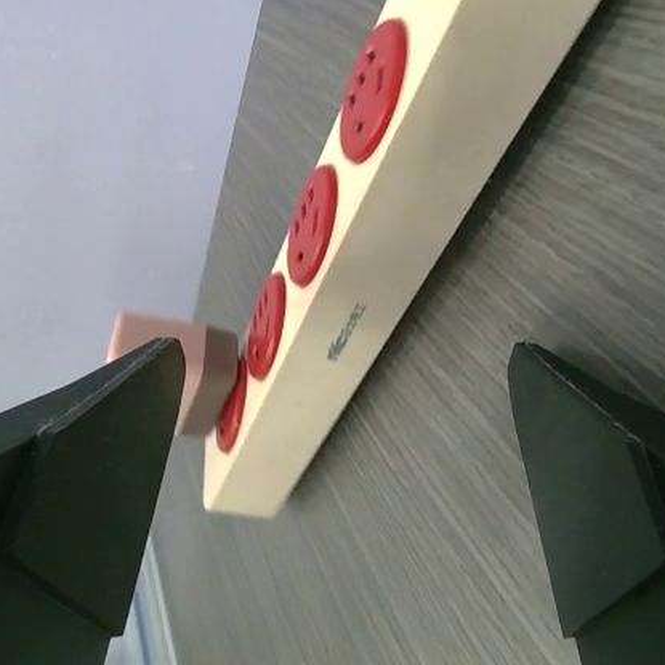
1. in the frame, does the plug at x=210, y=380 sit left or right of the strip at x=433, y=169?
left
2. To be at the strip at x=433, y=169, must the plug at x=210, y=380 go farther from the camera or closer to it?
closer
